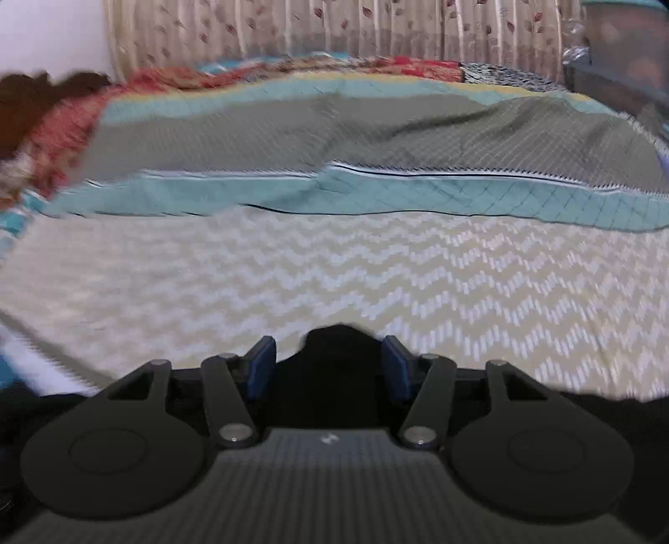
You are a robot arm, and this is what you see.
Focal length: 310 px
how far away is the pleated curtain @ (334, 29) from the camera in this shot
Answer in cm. Estimated at 90.7 cm.
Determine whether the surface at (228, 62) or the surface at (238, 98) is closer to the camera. The surface at (238, 98).
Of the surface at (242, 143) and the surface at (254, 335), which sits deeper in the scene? The surface at (242, 143), I'd say.
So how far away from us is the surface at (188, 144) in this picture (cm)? It's roughly 48.1 cm from the lens.
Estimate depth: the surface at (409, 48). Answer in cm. It's roughly 91.8 cm from the lens.
